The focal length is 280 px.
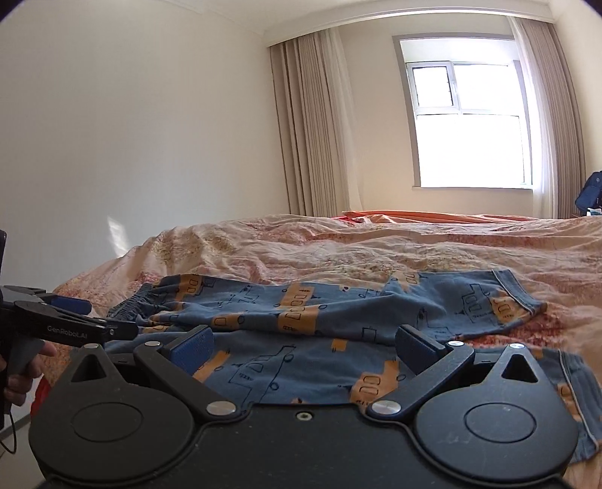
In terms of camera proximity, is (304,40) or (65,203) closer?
(65,203)

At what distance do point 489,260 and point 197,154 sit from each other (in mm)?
1951

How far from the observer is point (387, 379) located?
23.8 cm

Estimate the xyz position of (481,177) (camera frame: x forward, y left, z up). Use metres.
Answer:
(2.724, -2.071, 0.953)

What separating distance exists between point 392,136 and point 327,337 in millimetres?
2690

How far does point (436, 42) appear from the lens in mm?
2064

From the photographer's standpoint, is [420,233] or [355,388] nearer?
[355,388]

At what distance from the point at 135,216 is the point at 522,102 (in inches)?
151.07

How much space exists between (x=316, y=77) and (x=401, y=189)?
1441 millimetres

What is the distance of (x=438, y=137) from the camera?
110.58 inches

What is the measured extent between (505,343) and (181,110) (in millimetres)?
2113

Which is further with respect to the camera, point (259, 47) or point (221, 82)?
point (259, 47)

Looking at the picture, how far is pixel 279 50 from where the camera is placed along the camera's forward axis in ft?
8.149

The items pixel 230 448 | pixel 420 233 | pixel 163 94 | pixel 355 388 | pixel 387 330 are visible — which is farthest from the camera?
pixel 163 94

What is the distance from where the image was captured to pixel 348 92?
2470mm

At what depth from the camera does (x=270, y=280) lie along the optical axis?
0.504 m

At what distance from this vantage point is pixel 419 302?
0.326m

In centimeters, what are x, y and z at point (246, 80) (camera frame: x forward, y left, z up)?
(224.5, 54.8, 169.8)

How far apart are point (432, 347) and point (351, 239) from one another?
62.7cm

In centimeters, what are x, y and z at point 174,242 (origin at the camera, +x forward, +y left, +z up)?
(71.9, 35.8, 4.6)

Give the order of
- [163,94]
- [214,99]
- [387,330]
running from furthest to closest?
[214,99] > [163,94] > [387,330]

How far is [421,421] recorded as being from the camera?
4.9cm

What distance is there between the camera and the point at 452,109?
104.42 inches
